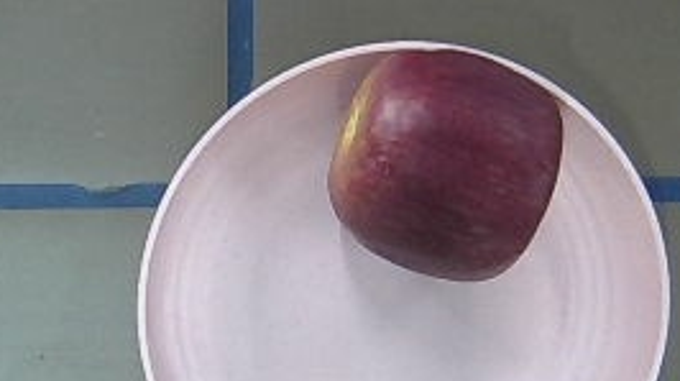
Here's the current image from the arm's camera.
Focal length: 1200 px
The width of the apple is 7.3 centimetres.
